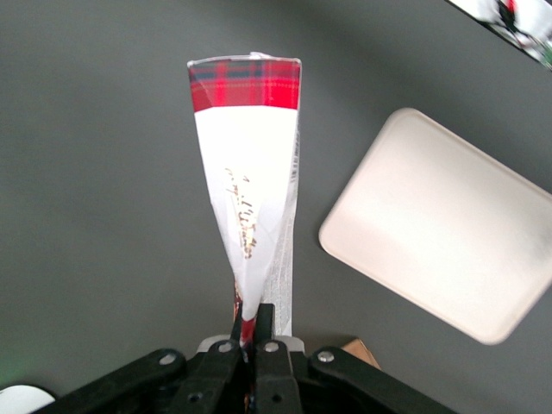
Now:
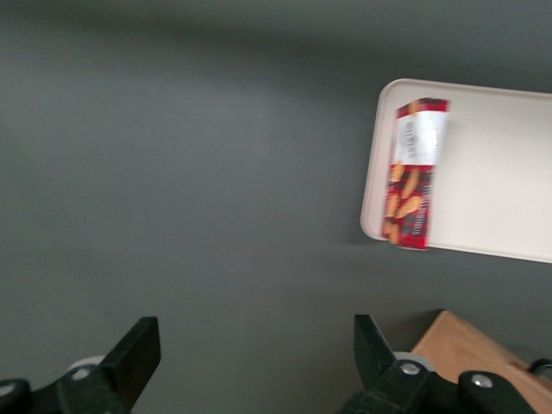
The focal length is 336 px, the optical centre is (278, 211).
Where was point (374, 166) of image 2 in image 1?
[355, 182]
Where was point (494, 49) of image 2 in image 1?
[510, 121]
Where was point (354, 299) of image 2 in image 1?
hidden
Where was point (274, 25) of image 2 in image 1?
out of view
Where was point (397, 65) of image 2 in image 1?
[418, 95]
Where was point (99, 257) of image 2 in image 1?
[37, 155]
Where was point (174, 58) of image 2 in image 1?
out of view
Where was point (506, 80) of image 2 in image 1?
[506, 155]
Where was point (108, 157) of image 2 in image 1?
[86, 52]
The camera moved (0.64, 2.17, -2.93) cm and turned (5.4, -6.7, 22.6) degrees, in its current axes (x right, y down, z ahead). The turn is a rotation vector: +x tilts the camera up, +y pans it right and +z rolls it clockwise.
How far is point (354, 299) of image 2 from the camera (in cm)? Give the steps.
In image 1: hidden, so can't triangulate
Estimated depth ≈ 59.2 cm
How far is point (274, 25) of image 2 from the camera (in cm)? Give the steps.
In image 1: out of view, so can't triangulate
Estimated depth ≈ 54.6 cm
